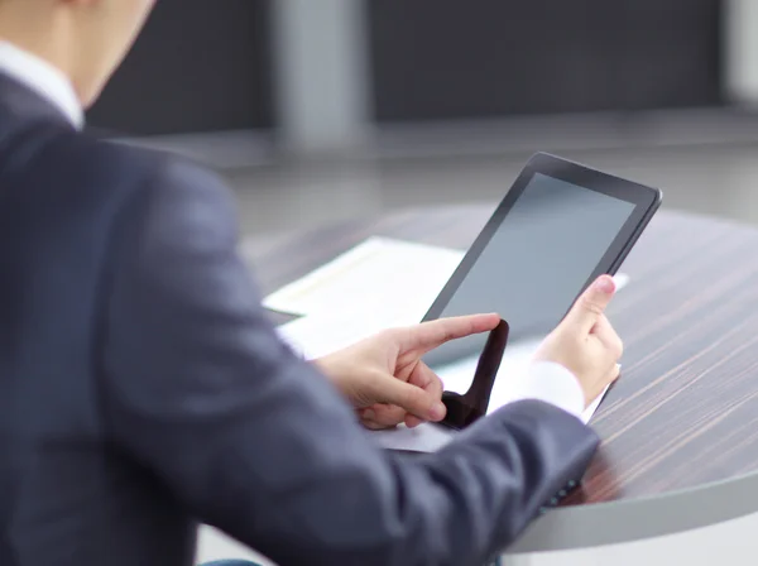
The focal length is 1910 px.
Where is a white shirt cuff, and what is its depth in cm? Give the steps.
Position in the image: (552, 387)
Opposite edges: (526, 377), (584, 401)
Apparent size = sqrt((584 - 526)**2 + (401 - 377)**2) = 63 px
True size ~ 5.1 cm
Distance from the camera = focal length * true size / apparent size = 1910 * 5.1 / 63 = 154.6 cm
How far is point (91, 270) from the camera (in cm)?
129.7
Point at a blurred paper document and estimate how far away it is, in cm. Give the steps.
Position in the image: (372, 281)
Opposite edges: (263, 301), (460, 260)
Apparent size = sqrt((460 - 263)**2 + (301 - 260)**2) = 201 px
True size ~ 21.0 cm
Distance from the camera = focal length * true size / apparent size = 1910 * 21.0 / 201 = 199.6 cm
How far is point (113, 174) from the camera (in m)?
1.322
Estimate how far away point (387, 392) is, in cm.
164.2
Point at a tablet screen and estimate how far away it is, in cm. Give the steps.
Position in the image: (536, 259)
Opposite edges: (435, 363), (601, 193)
Apparent size = sqrt((601 - 435)**2 + (363 - 193)**2) = 238 px
True size ~ 21.7 cm
Distance from the camera = focal length * true size / apparent size = 1910 * 21.7 / 238 = 174.1 cm
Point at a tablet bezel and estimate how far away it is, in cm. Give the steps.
Position in the image: (577, 178)
Opposite edges: (423, 317), (656, 188)
Apparent size = sqrt((656 - 423)**2 + (317 - 188)**2) = 266 px
True size ~ 24.3 cm
Distance from the camera = focal length * true size / apparent size = 1910 * 24.3 / 266 = 174.5 cm
